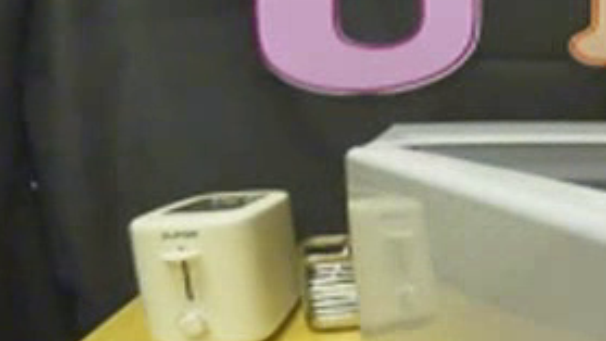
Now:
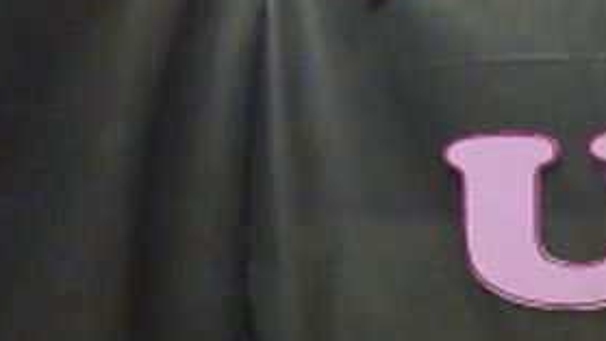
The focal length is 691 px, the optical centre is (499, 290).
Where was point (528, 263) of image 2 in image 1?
[326, 48]
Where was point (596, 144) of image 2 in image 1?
out of view
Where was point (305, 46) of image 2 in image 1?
out of view
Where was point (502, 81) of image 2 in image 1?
out of view
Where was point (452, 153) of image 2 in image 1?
out of view
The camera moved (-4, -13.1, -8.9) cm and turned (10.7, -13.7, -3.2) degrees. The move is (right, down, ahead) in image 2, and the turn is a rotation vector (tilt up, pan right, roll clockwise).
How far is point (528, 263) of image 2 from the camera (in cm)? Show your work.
In image 1: (326, 48)
Lens distortion: too large to triangulate
Depth by eye ≈ 92.4 cm
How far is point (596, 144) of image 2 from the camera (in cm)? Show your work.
In image 1: out of view, so can't triangulate
Depth by eye ≈ 88.2 cm
